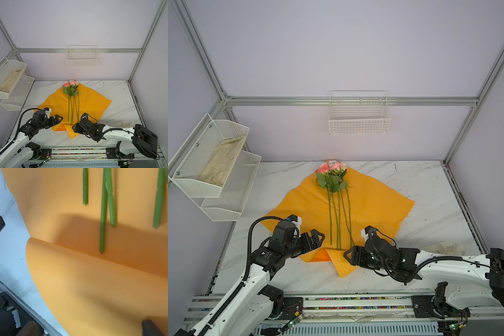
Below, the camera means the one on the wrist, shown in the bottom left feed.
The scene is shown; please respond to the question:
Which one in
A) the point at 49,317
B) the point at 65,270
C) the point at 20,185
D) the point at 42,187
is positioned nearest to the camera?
the point at 65,270

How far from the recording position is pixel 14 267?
0.368 meters

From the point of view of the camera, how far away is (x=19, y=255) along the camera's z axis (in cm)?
34.2

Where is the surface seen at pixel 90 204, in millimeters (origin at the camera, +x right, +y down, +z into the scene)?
(8, -53, 185)

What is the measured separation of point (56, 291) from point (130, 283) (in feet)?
0.218

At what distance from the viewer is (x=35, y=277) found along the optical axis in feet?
0.511

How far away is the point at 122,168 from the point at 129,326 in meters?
0.129

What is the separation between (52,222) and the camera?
243 mm

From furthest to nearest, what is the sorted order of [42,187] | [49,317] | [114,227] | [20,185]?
1. [20,185]
2. [49,317]
3. [42,187]
4. [114,227]

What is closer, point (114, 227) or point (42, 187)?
point (114, 227)

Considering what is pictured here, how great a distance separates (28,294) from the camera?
12.96 inches

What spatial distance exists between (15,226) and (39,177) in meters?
0.133

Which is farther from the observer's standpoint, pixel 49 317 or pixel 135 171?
pixel 49 317

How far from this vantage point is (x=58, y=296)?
145 millimetres

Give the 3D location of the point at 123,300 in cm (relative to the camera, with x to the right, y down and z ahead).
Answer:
(2.7, 3.1, 11.1)

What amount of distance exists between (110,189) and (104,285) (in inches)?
3.61

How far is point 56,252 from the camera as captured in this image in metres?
0.147

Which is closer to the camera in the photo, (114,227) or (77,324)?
(77,324)

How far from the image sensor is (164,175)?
122 millimetres

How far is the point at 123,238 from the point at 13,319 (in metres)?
0.292

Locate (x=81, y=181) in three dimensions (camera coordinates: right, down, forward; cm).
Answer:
(-0.2, -8.2, 19.0)

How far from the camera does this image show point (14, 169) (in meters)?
0.323

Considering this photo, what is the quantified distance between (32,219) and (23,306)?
0.172m
